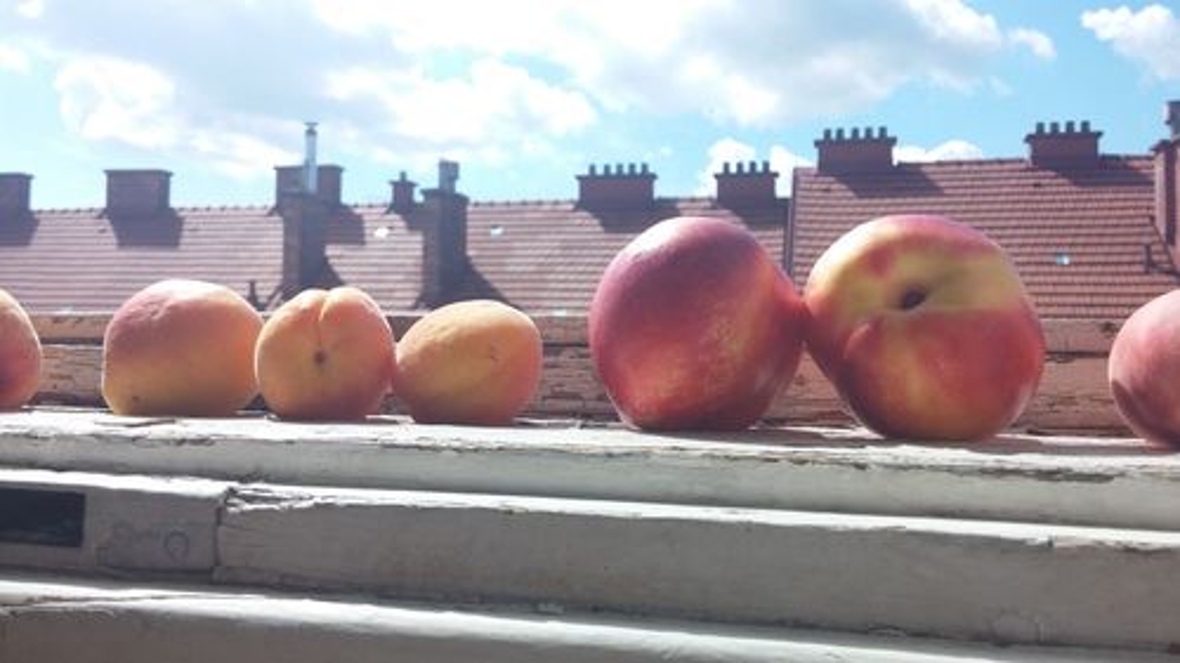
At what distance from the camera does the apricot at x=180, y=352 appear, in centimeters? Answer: Its depth is about 55.9 centimeters.
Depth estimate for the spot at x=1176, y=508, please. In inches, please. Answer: 19.8 inches from the camera.
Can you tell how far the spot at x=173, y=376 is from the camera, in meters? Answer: It's 0.559 meters away.
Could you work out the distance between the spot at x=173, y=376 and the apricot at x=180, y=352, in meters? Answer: roughly 0.007 meters
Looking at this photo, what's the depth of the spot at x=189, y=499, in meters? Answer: About 0.515 meters from the camera.
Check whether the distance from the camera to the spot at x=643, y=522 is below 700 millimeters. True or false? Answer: true
